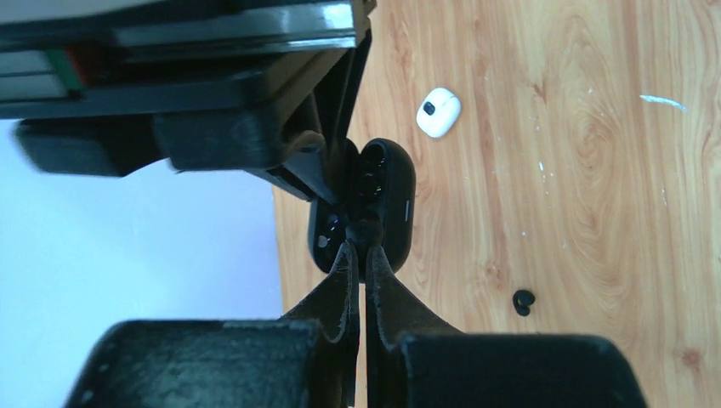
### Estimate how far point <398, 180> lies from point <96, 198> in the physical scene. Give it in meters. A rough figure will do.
Estimated: 0.52 meters.

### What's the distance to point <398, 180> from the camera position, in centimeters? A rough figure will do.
Looks like 17 centimeters.

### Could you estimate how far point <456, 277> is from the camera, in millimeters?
I'd estimate 438 millimeters.

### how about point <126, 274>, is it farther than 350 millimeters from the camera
Yes

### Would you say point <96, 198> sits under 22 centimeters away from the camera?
No

